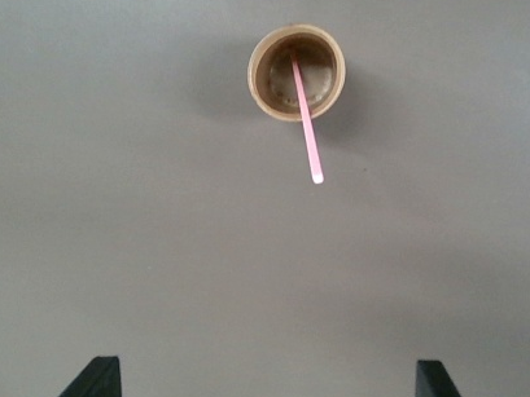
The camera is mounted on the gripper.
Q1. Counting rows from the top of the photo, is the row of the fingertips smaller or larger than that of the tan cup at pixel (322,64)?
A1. The row number is larger for the fingertips.

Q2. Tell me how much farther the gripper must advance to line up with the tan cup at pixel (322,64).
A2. Around 384 millimetres forward.

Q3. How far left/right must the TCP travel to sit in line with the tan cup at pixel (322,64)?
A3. From here, 31 millimetres right.

